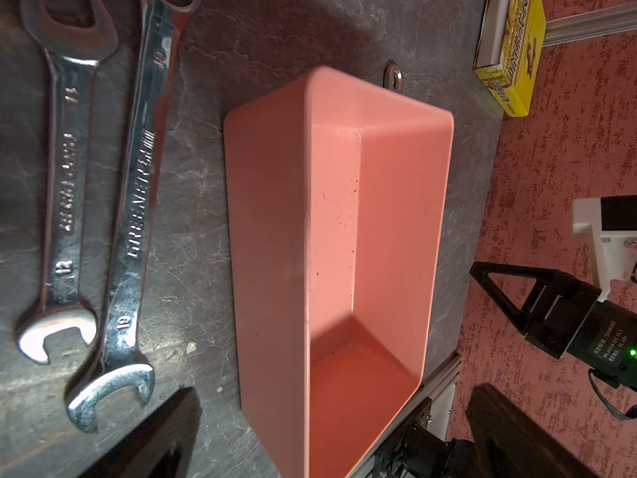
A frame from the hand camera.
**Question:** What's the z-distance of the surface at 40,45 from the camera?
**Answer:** 116 millimetres

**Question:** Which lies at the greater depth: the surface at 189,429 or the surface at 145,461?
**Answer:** the surface at 189,429

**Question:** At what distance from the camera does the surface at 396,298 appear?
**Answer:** 264 millimetres

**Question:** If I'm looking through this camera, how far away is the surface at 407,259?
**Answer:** 250 millimetres

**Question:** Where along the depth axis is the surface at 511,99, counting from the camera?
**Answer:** 523 millimetres

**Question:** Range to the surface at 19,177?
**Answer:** 123 millimetres

